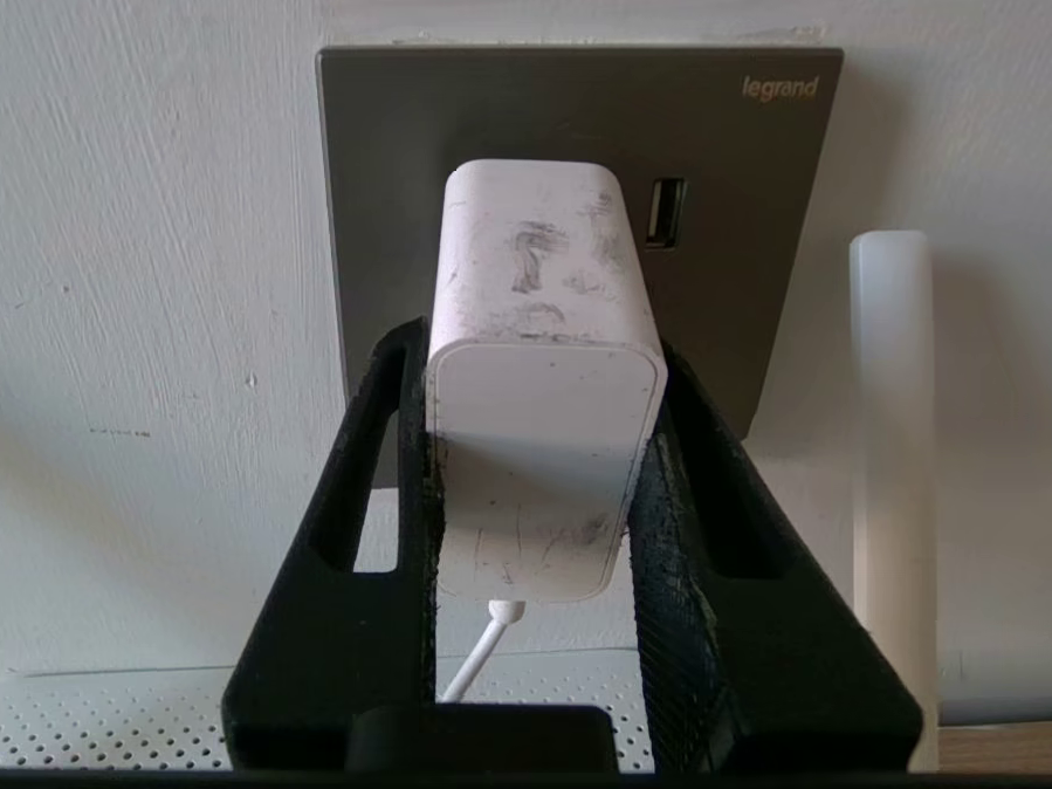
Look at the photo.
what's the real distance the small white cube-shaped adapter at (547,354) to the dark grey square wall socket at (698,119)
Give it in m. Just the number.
0.061
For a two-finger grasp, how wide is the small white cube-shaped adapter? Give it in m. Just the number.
0.030
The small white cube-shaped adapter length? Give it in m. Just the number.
0.070
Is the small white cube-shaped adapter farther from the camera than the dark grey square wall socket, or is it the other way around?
dark grey square wall socket
